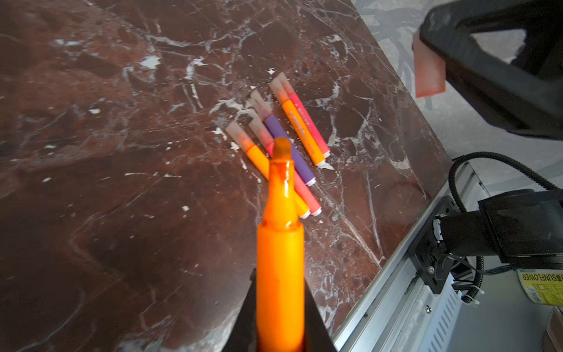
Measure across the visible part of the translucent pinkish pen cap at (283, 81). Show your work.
True size ~ 3.4 cm
Opposite edges: (279, 74), (291, 94)
Apparent size = sqrt((291 - 279)**2 + (94 - 74)**2) = 23 px
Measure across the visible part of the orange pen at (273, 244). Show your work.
True size ~ 1.4 cm
Opposite edges: (257, 244), (303, 244)
Apparent size = 303 - 257 = 46 px
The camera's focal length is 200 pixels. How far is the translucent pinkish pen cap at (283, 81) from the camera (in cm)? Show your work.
Depth = focal length * true size / apparent size = 200 * 3.4 / 23 = 29.6 cm
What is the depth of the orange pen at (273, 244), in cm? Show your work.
Depth = focal length * true size / apparent size = 200 * 1.4 / 46 = 6.1 cm
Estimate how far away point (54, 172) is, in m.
0.152
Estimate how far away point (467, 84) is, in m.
0.120
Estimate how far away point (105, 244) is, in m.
0.151
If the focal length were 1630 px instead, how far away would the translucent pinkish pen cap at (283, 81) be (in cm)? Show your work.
Depth = focal length * true size / apparent size = 1630 * 3.4 / 23 = 241.0 cm
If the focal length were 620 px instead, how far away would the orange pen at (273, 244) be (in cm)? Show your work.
Depth = focal length * true size / apparent size = 620 * 1.4 / 46 = 18.9 cm
